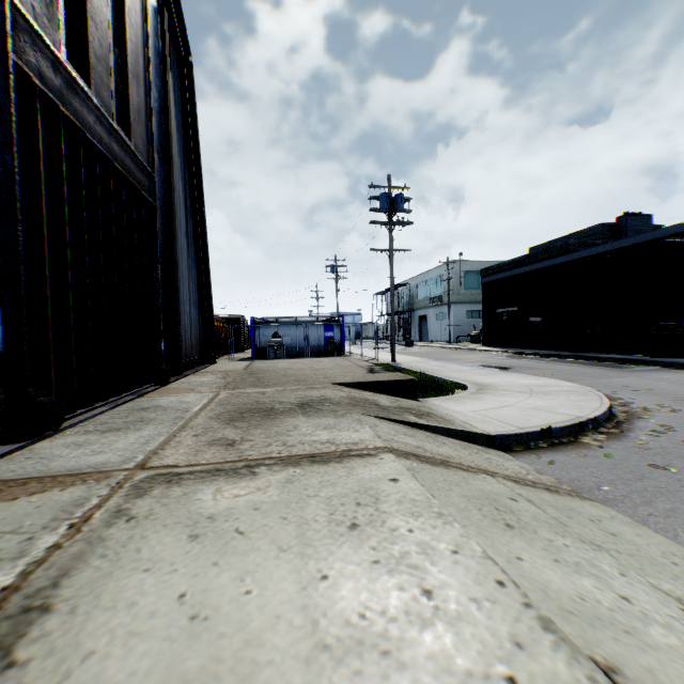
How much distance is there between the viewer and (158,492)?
253cm

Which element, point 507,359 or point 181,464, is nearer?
point 181,464

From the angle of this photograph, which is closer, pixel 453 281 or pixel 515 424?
pixel 515 424

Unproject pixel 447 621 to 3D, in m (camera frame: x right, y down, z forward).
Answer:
(0.41, 1.09, 1.33)

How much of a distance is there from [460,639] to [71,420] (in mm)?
5374

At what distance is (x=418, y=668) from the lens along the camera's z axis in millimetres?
1151

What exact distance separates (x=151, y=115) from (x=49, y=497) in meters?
9.10

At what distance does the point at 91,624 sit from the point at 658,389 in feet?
42.0

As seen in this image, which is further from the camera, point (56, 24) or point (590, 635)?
point (56, 24)

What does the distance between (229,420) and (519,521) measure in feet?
11.7

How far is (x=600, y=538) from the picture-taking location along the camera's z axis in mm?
2447

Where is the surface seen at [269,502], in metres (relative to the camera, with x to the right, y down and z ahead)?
(-0.49, 1.09, 2.32)

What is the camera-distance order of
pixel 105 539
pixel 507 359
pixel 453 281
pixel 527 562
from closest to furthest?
1. pixel 527 562
2. pixel 105 539
3. pixel 507 359
4. pixel 453 281

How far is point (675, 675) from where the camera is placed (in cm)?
120

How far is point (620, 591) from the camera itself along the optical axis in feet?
5.64

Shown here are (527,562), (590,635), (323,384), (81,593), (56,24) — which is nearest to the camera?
(590,635)

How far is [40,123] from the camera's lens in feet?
14.2

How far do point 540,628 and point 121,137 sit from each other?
8.91 m

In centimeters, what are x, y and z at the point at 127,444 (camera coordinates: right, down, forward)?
(-233, 111, 372)

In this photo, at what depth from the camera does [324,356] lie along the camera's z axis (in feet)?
80.6

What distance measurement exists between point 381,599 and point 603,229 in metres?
29.5

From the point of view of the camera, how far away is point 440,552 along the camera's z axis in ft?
5.75

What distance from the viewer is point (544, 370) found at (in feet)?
47.8
